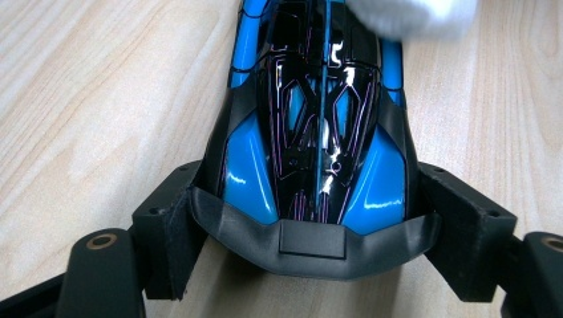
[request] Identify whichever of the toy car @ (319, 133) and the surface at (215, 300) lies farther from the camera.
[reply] surface at (215, 300)
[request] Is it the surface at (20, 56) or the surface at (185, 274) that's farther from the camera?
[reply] surface at (20, 56)
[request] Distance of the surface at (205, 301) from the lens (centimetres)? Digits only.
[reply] 10
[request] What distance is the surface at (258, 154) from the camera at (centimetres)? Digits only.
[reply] 8
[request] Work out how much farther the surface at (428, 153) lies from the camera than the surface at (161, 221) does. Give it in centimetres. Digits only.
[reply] 6
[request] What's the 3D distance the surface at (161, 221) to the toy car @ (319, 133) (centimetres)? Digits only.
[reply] 4
